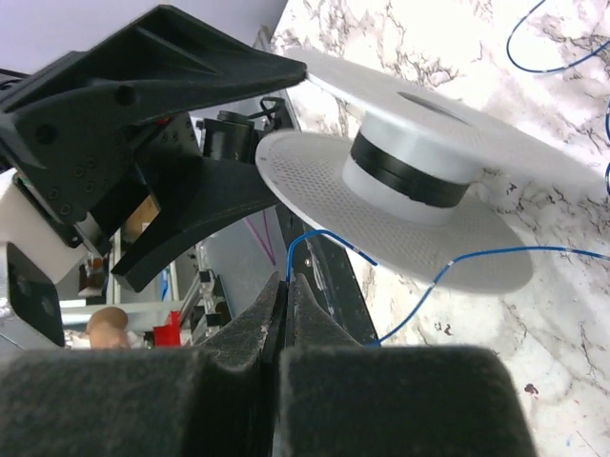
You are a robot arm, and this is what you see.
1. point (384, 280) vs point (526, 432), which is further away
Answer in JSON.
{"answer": "point (384, 280)"}
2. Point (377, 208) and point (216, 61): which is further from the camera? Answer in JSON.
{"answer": "point (377, 208)"}
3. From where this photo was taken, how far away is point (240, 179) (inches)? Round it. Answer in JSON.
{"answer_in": 9}
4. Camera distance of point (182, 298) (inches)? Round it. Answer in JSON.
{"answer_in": 86}
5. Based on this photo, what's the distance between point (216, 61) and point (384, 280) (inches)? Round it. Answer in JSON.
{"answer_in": 12}
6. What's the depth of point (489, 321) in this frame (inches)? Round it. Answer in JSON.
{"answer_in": 12}
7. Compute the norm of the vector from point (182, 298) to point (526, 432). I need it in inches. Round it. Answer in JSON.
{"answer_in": 92}
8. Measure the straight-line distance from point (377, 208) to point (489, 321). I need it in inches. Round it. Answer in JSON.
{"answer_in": 6}
